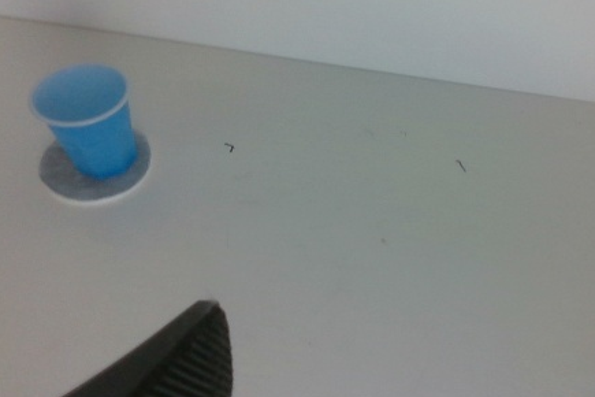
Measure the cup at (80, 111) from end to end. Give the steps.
Actual size ~ 9.0 cm
Endpoints: (73, 65), (91, 176)
Size in pixels = sqrt((91 - 73)**2 + (176 - 65)**2) = 112 px
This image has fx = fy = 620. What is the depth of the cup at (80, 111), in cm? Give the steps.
Distance from the camera = focal length * actual size / size in pixels = 620 * 9.0 / 112 = 49.8 cm
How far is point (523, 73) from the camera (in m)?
0.627
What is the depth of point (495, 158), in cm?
57.6
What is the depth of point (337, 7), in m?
0.600
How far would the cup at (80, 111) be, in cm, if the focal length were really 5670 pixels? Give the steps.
Distance from the camera = focal length * actual size / size in pixels = 5670 * 9.0 / 112 = 455.6 cm
